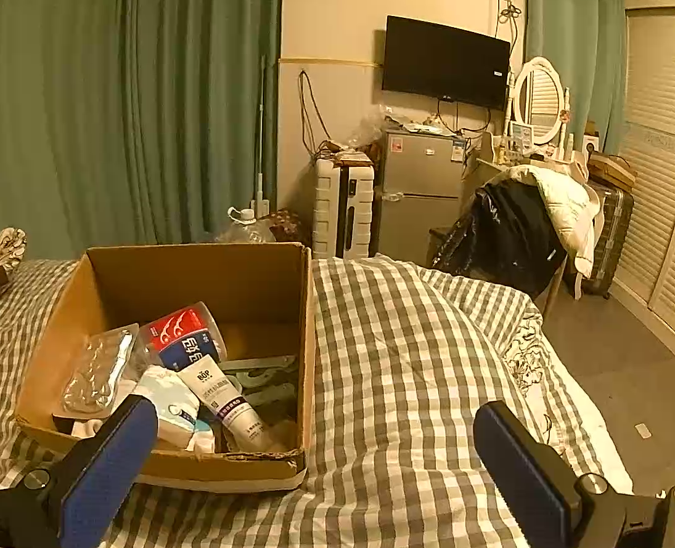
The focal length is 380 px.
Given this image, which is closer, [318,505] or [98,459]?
[98,459]

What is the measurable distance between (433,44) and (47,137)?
6.305 ft

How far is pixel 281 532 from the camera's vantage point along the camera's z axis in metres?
0.22

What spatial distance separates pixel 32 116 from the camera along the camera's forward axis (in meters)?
1.02

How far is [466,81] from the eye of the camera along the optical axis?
1837 mm

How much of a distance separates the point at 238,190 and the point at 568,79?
2.14 meters

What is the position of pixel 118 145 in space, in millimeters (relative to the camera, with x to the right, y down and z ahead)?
(-1247, -757, 1842)

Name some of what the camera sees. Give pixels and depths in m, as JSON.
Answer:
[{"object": "white tube", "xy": [225, 401], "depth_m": 0.271}, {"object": "small fridge", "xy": [420, 191], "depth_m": 1.788}, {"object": "suitcase", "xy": [343, 210], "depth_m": 1.746}, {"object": "small white packet", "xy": [170, 413], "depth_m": 0.232}]

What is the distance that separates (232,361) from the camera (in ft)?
1.08

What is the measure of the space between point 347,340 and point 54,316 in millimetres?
269

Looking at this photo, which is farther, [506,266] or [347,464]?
[506,266]

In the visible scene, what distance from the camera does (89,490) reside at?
0.06 metres

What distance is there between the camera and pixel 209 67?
1.80m

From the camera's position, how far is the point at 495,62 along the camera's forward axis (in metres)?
1.78

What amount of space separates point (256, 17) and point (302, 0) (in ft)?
0.90

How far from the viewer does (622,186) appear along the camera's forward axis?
69.58 inches

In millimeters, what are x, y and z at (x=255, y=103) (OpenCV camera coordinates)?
(-451, -968, 1965)

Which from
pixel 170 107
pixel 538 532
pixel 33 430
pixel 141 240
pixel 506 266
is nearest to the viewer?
pixel 538 532
